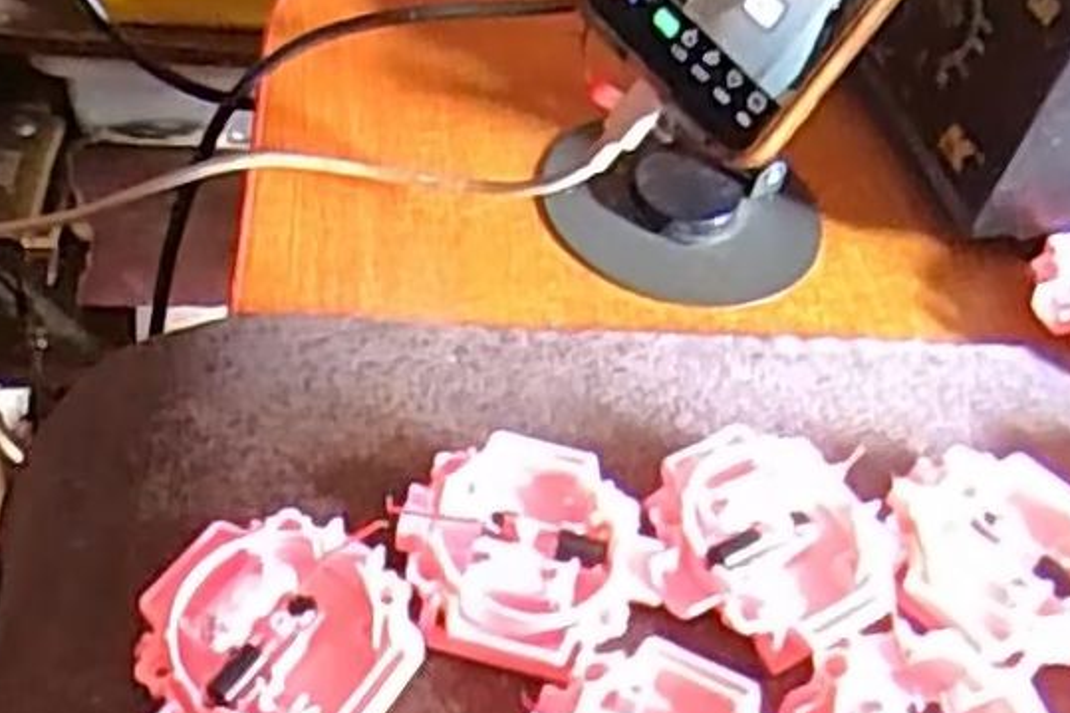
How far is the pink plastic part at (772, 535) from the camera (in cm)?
30.8
